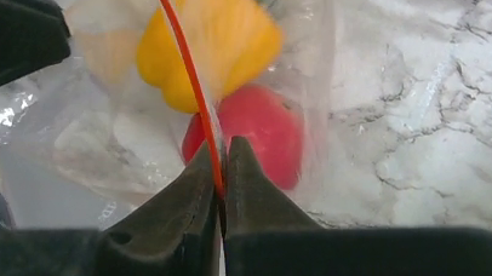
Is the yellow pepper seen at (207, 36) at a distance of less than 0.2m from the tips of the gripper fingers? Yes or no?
Yes

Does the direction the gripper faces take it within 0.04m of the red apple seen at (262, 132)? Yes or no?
No

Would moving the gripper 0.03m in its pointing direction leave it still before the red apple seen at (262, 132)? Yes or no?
Yes

